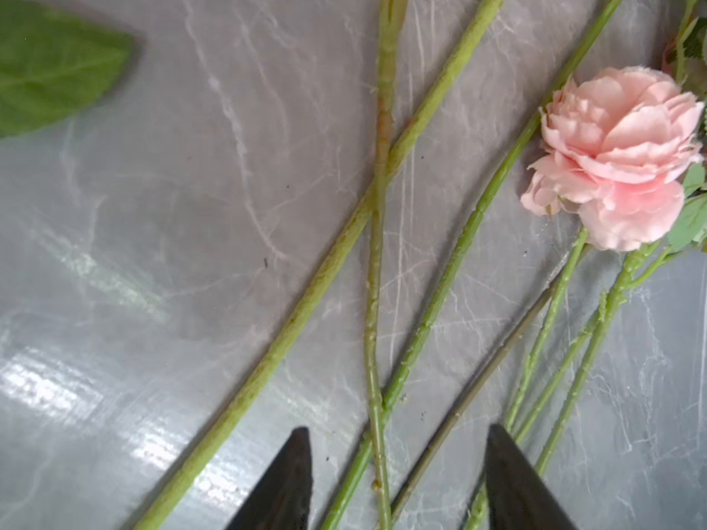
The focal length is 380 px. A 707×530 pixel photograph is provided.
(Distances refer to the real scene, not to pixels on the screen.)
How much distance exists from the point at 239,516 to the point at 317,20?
13.7 centimetres

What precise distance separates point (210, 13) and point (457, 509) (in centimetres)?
21.9

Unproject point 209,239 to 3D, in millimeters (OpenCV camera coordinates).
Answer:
(-48, -9, 137)

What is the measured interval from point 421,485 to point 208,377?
105 millimetres

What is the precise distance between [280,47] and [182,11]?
30mm

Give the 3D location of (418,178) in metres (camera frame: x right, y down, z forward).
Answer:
(0.028, -0.034, 0.153)

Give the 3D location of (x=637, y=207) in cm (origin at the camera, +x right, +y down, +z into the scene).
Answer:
(10.8, -2.0, 13.0)

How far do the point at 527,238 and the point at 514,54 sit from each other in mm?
79

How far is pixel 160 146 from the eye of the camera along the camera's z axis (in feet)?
0.420

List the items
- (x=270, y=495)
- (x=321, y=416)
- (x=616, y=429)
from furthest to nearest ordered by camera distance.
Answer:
1. (x=616, y=429)
2. (x=321, y=416)
3. (x=270, y=495)

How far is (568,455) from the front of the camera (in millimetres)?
204

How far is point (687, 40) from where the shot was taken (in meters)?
0.157

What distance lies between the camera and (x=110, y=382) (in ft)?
0.451

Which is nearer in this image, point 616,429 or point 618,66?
point 618,66

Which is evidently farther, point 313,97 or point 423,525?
point 423,525

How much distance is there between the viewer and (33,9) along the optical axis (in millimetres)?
107

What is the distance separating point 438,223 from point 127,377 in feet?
0.401

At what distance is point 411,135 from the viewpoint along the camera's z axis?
0.473 ft

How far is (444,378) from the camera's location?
173mm

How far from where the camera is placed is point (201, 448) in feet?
0.484

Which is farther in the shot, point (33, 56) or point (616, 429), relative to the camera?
point (616, 429)

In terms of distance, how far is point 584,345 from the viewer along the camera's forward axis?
193 mm

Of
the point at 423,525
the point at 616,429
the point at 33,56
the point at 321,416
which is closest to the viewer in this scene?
the point at 33,56
